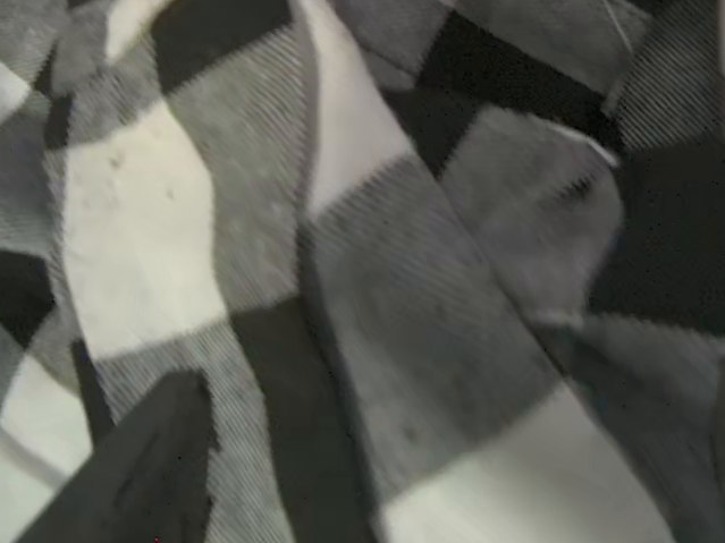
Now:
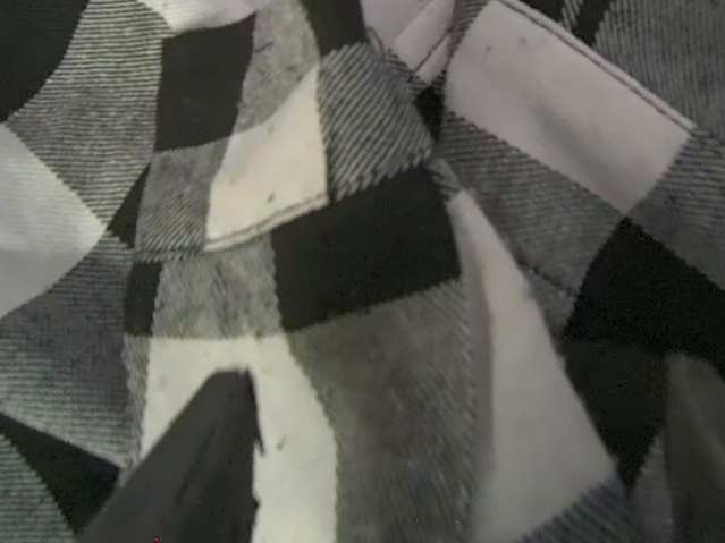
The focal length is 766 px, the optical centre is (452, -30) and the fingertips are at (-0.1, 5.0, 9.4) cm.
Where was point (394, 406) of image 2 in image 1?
[250, 135]
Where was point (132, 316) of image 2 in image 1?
[51, 138]
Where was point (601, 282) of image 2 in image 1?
[437, 65]
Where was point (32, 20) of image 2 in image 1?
out of view
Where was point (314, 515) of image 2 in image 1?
[196, 237]
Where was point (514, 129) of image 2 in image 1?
out of view
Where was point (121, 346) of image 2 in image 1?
[43, 161]
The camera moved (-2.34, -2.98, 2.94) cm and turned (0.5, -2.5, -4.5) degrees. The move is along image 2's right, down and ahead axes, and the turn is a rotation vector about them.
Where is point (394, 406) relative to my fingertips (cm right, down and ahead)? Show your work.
In image 1: (250, 135)
Lens distortion: small
Without the rotation = (250, 135) rotated by (-0.5, 2.5, 4.5) degrees = (273, 125)
Shift in y = 125 - 406 = -281 px
Pixels from centre = 125 - (-30) = 155 px
Depth = (focal length * move down - pixels from centre * move ahead) / shift = (766 * (-2.98) - 155 * 2.94) / (-281) = (-2282.68 - 455.7) / (-281) = -2738.38 / (-281) = 9.7 cm
Right of the camera ~ -0.7 cm
Down from the camera ~ 5.2 cm
From the fingertips = (right, down, depth) - fingertips = (-0.7, 5.2, 9.7) - (-0.1, 5.0, 9.4) = (-0.6, 0.2, 0.3) cm
Would closing now pinch that exact spot? yes
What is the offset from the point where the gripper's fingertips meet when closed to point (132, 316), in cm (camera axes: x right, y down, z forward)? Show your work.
In image 1: (51, 138)
Lens distortion: small
Without the rotation = (51, 138) rotated by (-0.5, 2.5, 4.5) degrees = (80, 111)
Shift in y = 111 - 316 = -205 px
Pixels from centre = 111 - (-30) = 141 px
Depth = (focal length * move down - pixels from centre * move ahead) / shift = (766 * (-2.98) - 141 * 2.94) / (-205) = (-2282.68 - 414.54) / (-205) = -2697.22 / (-205) = 13.2 cm
Right of the camera ~ -5.5 cm
Down from the camera ~ 5.6 cm
From the fingertips = (right, down, depth) - fingertips = (-5.5, 5.6, 13.2) - (-0.1, 5.0, 9.4) = (-5.4, 0.6, 3.8) cm
Would closing now pinch that exact spot? no
